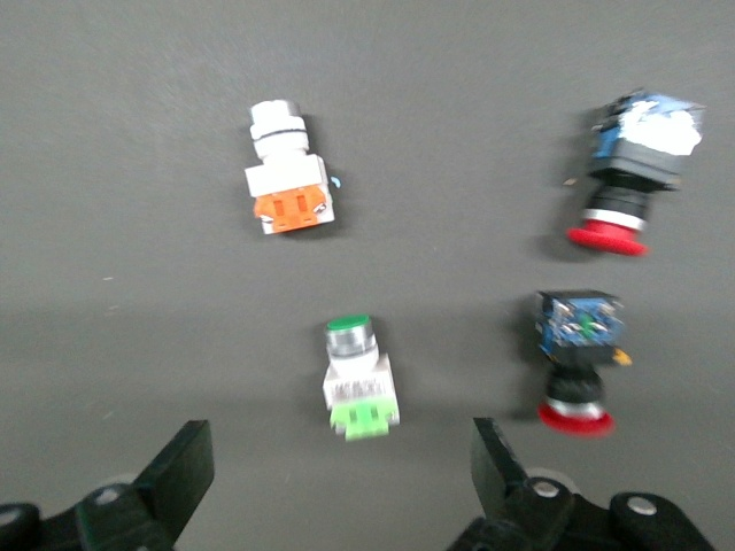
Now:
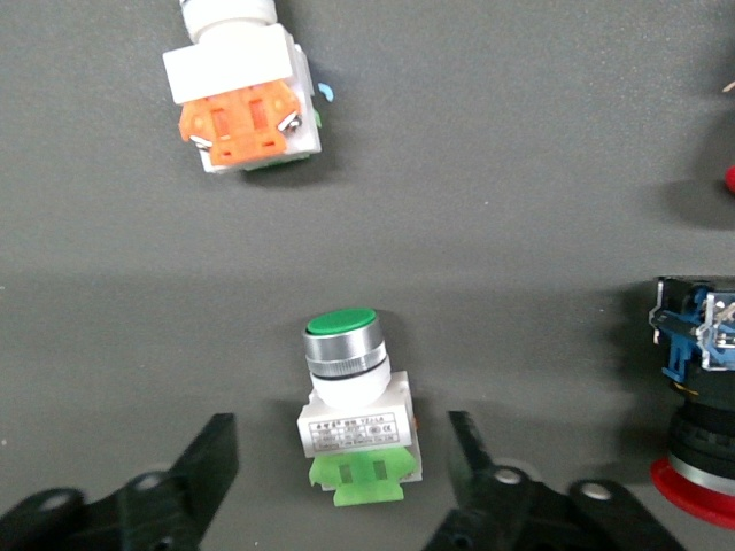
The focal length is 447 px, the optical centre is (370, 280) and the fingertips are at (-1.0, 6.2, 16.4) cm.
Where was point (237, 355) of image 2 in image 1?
[276, 347]
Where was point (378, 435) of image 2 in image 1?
[372, 391]
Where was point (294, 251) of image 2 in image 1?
[315, 280]
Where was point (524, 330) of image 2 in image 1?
[459, 325]
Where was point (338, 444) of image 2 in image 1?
[349, 397]
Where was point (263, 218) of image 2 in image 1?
[295, 259]
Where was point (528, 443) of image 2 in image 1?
[465, 397]
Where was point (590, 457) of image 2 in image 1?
[504, 404]
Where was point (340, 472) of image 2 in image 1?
[349, 414]
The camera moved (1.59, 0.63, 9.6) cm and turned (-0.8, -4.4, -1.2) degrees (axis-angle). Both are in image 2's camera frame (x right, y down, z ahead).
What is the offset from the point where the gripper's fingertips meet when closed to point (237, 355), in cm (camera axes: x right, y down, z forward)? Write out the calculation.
In image 1: (276, 347)
Lens distortion: small
Without the rotation = (276, 347) rotated by (0.8, 4.4, 1.2) degrees = (310, 338)
Shift in x = 310 - 237 = 73 px
Pixels from centre = 310 - 370 = -60 px
Depth = (focal length · move right - pixels from centre · move ahead) / shift = (447 · 1.59 - (-60) · 9.6) / 73 = (710.73 - (-576)) / 73 = 1286.73 / 73 = 17.6 cm
Right of the camera = (x - centre x) · depth / focal length = (237 - 370) · 17.6 / 447 = -5.2 cm
Down from the camera = (y - centre y) · depth / focal length = (355 - 280) · 17.6 / 447 = 3.0 cm
From the fingertips = (right, down, depth) - fingertips = (-5.2, 3.0, 17.6) - (-1.0, 6.2, 16.4) = (-4.2, -3.2, 1.2) cm
If I closed now, would that point be between the fingertips? no
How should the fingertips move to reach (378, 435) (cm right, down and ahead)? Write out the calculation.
In image 1: (372, 391)
Lens distortion: small
Without the rotation = (372, 391) rotated by (0.8, 4.4, 1.2) degrees = (404, 385)
Shift in y = 385 - 435 = -50 px
Pixels from centre = 385 - 280 = 105 px
Depth = (focal length · move down - pixels from centre · move ahead) / shift = (447 · 0.63 - 105 · 9.6) / (-50) = (281.61 - 1008) / (-50) = -726.39 / (-50) = 14.5 cm
Right of the camera = (x - centre x) · depth / focal length = (378 - 370) · 14.5 / 447 = 0.3 cm
Down from the camera = (y - centre y) · depth / focal length = (435 - 280) · 14.5 / 447 = 5.0 cm
From the fingertips = (right, down, depth) - fingertips = (0.3, 5.0, 14.5) - (-1.0, 6.2, 16.4) = (1.3, -1.2, -1.9) cm
If I closed now, would that point be between the fingertips? maybe
